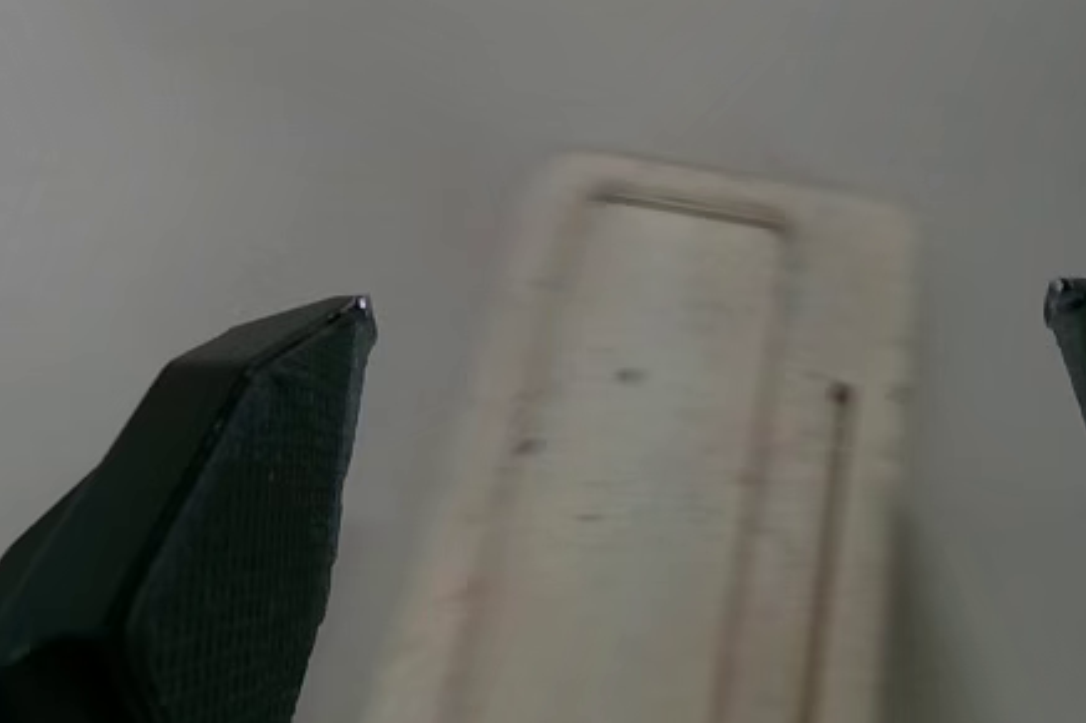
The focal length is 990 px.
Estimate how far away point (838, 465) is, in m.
0.14
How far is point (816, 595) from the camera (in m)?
0.13
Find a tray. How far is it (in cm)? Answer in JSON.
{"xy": [674, 495], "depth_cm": 13.2}
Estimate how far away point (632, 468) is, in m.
0.13
